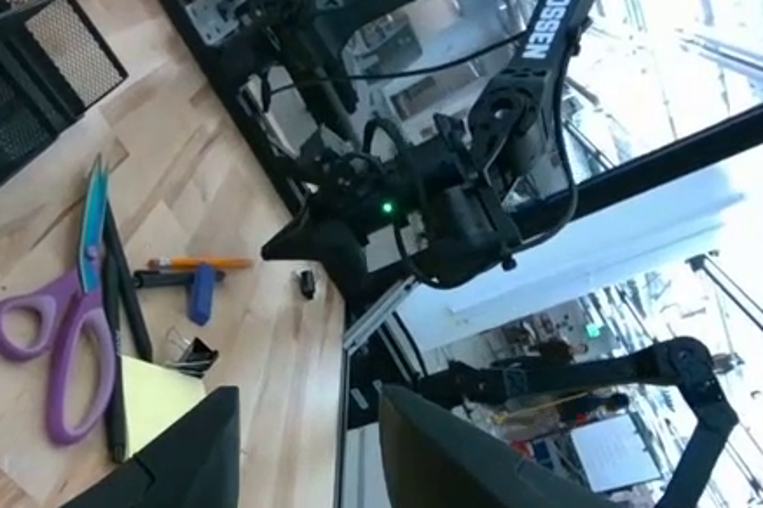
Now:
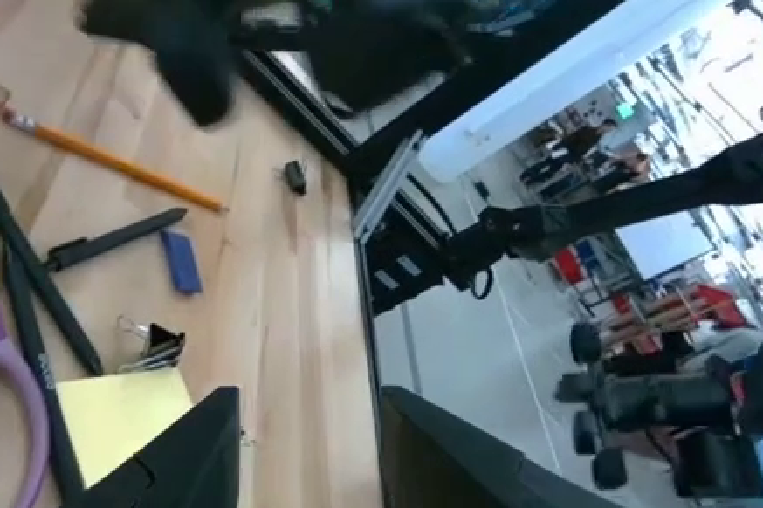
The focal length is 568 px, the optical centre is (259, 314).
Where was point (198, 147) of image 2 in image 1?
[240, 230]
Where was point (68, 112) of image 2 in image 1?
[162, 180]
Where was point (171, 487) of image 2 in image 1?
on the gripper
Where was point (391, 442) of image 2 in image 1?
on the gripper
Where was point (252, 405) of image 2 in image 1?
[245, 436]
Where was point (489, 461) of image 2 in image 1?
on the gripper
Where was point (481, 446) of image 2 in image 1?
on the gripper
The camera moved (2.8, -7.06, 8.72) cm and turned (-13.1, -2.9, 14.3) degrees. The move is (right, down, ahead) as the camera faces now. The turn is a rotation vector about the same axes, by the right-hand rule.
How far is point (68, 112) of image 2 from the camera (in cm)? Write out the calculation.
Same point in image 1: (162, 180)
Lens distortion: small
With the camera's turn undone = (162, 180) rotated by (13.1, 2.9, -14.3) degrees = (136, 64)
Shift in x = 136 - 68 = 68 px
Pixels from centre = 136 - 259 = -123 px
Depth = (focal length * move right - pixels from centre * move ahead) / shift = (568 * 2.8 - (-123) * 8.72) / 68 = (1590.4 - (-1072.56)) / 68 = 2662.96 / 68 = 39.2 cm
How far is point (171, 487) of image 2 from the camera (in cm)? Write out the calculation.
Same point in image 1: it moves with the camera, so can't triangulate
Depth by eye ~ 6.7 cm
